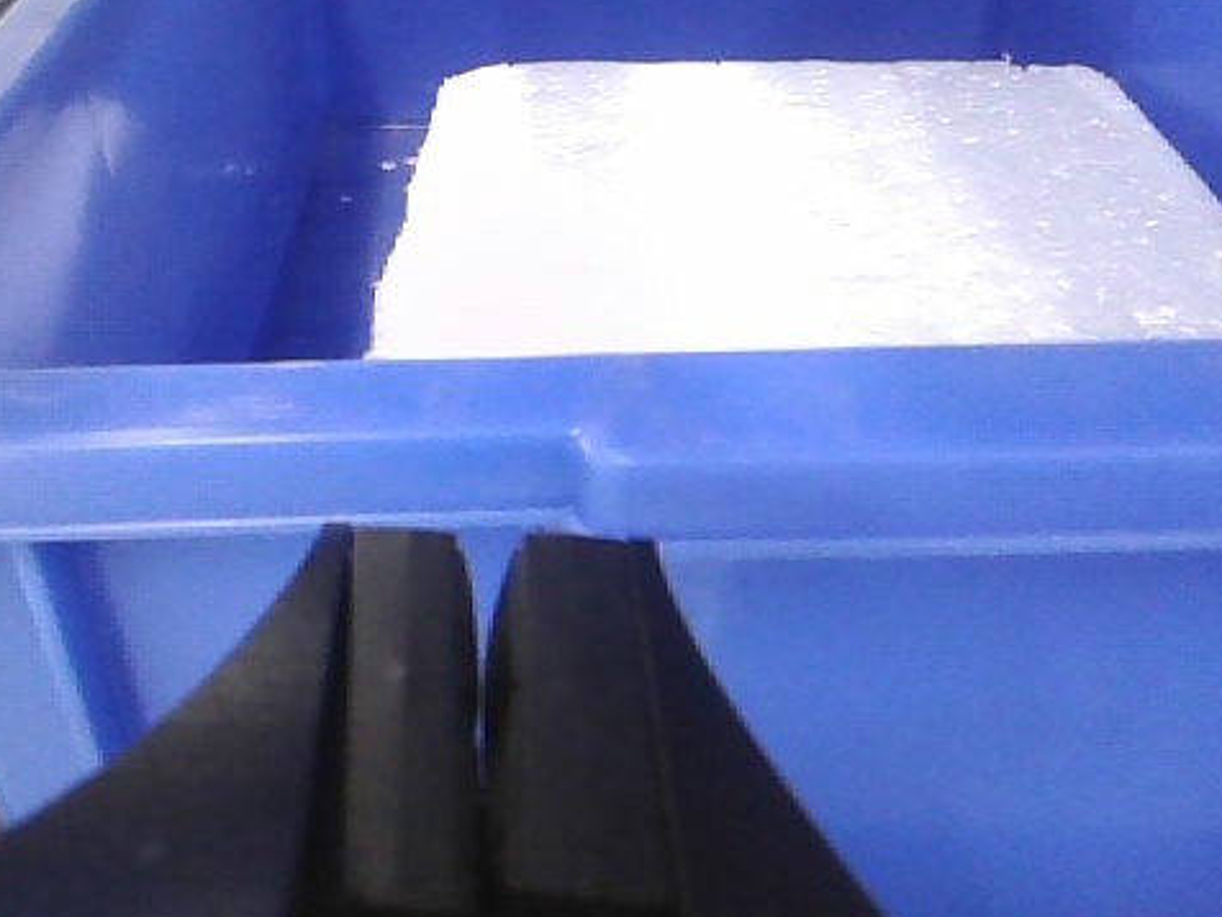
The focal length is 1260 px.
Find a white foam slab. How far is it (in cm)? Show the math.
Pixel: (815, 204)
Endpoints: (410, 211), (1216, 202)
Size in pixels = sqrt((1216 - 410)^2 + (211 - 202)^2) = 806 px
Physical size: about 23.2 cm
Distance = focal length * physical size / size in pixels = 1260 * 23.2 / 806 = 36.3 cm
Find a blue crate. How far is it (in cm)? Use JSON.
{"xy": [989, 579], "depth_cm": 16.3}
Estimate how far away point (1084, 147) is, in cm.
39.8
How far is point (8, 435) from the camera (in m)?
0.15
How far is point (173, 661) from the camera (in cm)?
18.0
